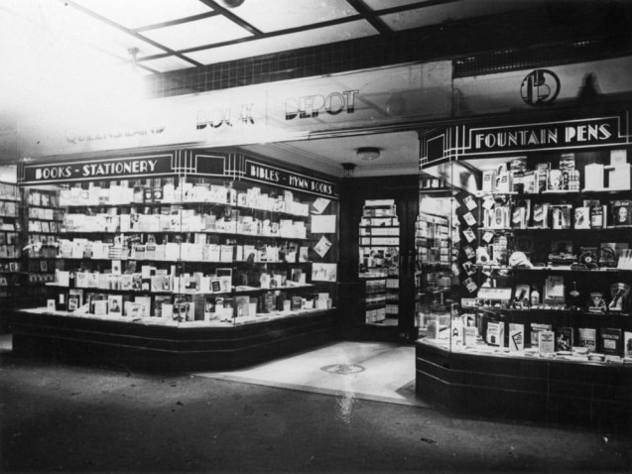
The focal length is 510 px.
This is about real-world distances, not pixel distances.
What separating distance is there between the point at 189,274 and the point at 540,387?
436 cm

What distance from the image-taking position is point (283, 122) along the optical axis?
5684mm

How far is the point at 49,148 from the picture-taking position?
24.7 feet

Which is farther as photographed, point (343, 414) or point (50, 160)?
point (50, 160)

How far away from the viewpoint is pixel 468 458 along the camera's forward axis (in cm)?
381

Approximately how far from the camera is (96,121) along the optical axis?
6.99m

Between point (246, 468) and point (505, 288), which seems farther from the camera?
point (505, 288)

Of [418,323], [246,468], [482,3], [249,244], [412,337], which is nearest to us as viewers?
[246,468]

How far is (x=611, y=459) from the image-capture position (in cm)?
381

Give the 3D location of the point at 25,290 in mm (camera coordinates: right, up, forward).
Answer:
(-5270, -963, 9240)

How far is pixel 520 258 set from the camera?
5.16 m

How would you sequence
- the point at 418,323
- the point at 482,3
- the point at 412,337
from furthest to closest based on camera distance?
the point at 412,337 → the point at 418,323 → the point at 482,3

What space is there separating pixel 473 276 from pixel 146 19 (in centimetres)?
425

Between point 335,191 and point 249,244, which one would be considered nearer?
point 249,244

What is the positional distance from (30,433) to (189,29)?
13.1 ft

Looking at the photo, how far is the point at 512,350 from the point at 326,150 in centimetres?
442

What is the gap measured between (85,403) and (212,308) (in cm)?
207

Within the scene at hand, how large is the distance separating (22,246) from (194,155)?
16.3 feet

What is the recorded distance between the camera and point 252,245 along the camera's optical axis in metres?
7.54

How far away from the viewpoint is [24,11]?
15.8ft

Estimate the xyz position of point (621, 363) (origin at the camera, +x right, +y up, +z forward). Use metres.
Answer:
(2.70, -1.12, 4.50)

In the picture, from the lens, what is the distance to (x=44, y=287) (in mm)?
9513

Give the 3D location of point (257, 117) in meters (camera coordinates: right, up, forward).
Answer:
(-0.67, 1.37, 5.82)
